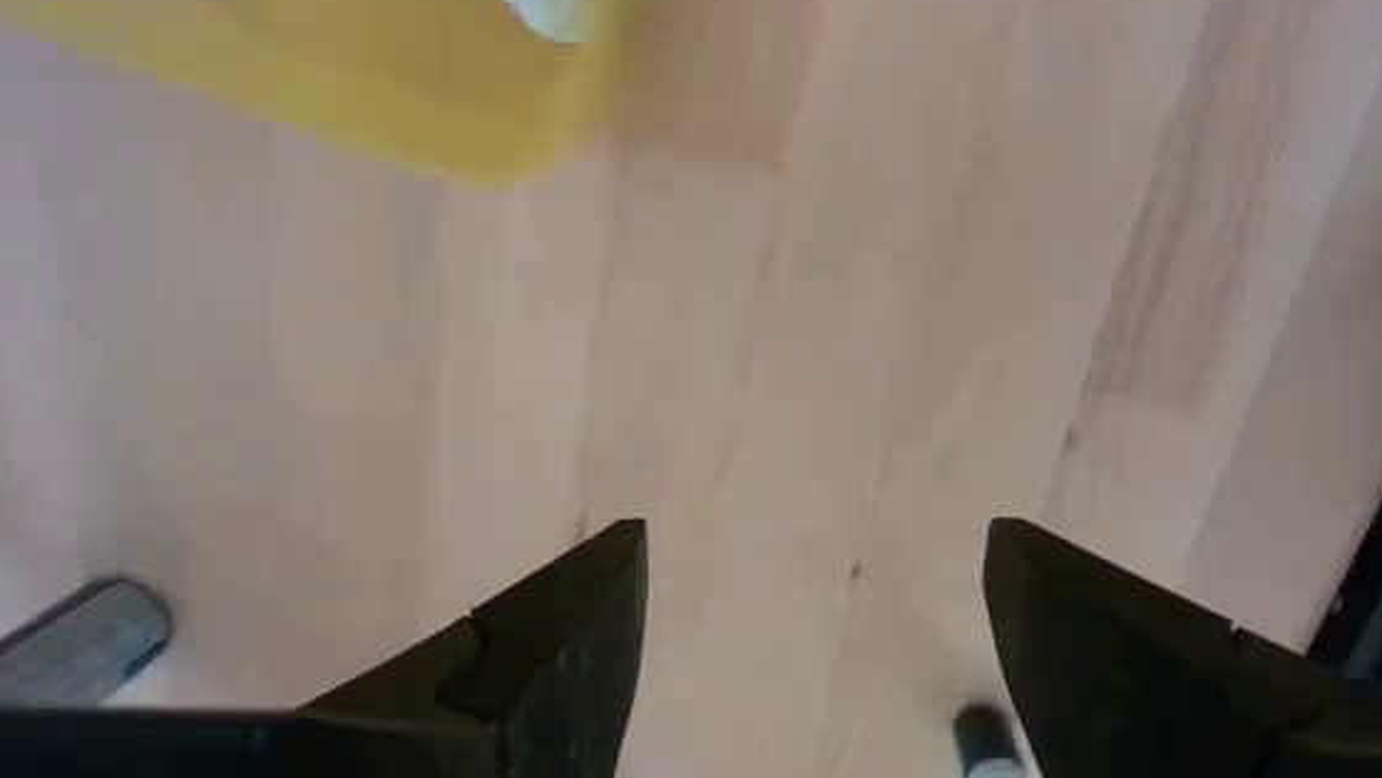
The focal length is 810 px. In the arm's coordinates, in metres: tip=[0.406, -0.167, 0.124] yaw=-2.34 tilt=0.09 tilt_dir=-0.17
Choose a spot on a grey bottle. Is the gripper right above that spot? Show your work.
Grey bottle: at (68, 640)
Spot straight below the gripper: (779, 358)
Offset right in the image ≈ -0.222 m
Offset up in the image ≈ -0.086 m
Image right, in the arm's axes = (cos(yaw), sin(yaw)) = (cos(-2.34), sin(-2.34)) = (-0.696, -0.718)
Image up, in the arm's axes = (-sin(yaw), cos(yaw)) = (0.718, -0.696)
Move = offset right × image right + offset up × image up = -0.222 × (-0.696, -0.718) + (-0.086) × (0.718, -0.696) = (0.093, 0.219) m
Target = tip + move = (0.406, -0.167) + (0.093, 0.219) = (0.499, 0.052) m
Distance to move = √(0.093² + 0.219²) = 0.238 m
Lined up (within 0.02 m)? 0.238 ≥ 0.02, so no
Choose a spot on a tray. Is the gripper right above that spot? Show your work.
Tray: at (416, 75)
Spot straight below the gripper: (779, 358)
Offset right in the image ≈ -0.101 m
Offset up in the image ≈ 0.079 m
Image right, in the arm's axes = (cos(yaw), sin(yaw)) = (cos(-2.34), sin(-2.34)) = (-0.696, -0.718)
Image up, in the arm's axes = (-sin(yaw), cos(yaw)) = (0.718, -0.696)
Move = offset right × image right + offset up × image up = -0.101 × (-0.696, -0.718) + 0.079 × (0.718, -0.696) = (0.127, 0.018) m
Target = tip + move = (0.406, -0.167) + (0.127, 0.018) = (0.533, -0.149) m
Distance to move = √(0.127² + 0.018²) = 0.128 m
Lined up (within 0.02 m)? 0.128 ≥ 0.02, so no
